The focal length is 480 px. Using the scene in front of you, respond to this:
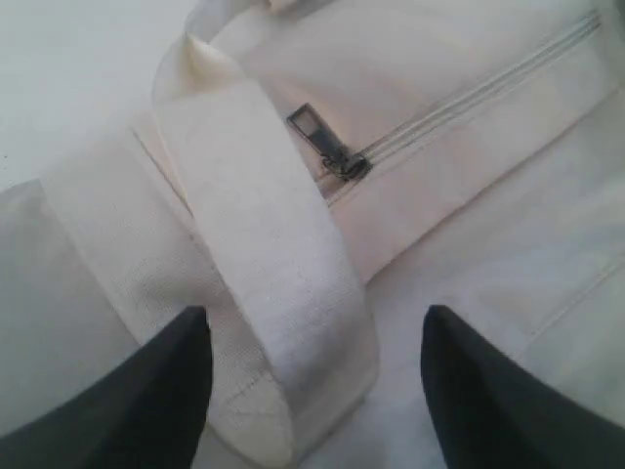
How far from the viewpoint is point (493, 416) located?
78mm

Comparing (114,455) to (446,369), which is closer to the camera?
(114,455)

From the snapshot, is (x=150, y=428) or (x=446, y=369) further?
(x=446, y=369)

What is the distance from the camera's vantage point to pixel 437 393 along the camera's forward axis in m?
0.108

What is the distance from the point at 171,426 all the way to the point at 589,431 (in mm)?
69

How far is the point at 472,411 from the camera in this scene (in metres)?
0.088

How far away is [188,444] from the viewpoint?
0.101 meters

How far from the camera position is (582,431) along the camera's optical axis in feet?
0.221

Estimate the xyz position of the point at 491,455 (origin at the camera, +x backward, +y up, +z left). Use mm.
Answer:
(-79, -40, -29)

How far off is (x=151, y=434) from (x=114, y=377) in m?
0.012

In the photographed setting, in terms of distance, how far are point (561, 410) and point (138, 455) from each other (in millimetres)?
64

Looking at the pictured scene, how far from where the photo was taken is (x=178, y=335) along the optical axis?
0.098 meters

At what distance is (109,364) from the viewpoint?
0.158m

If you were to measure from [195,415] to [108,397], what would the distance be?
1.22 inches

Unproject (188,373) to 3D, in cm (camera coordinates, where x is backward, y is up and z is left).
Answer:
(-9.9, -3.3, 2.5)

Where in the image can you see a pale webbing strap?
(265, 254)

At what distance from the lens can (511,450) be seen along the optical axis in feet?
0.235
